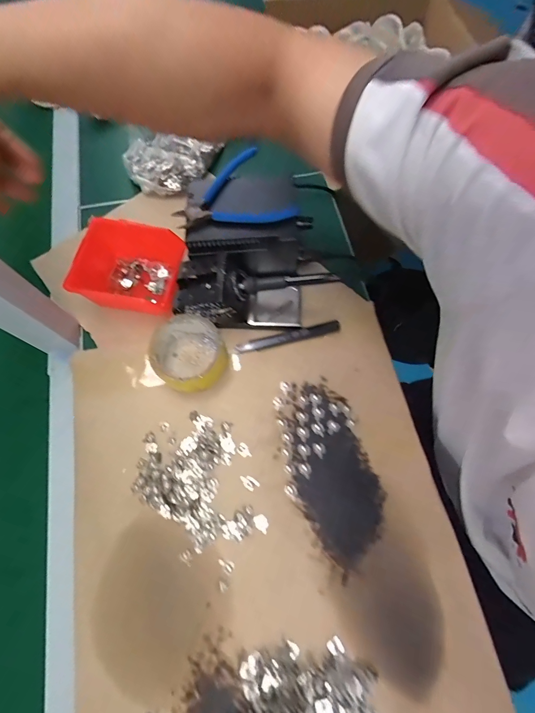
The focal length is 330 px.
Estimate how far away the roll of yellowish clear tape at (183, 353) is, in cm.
40.5
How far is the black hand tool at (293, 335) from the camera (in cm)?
43.2
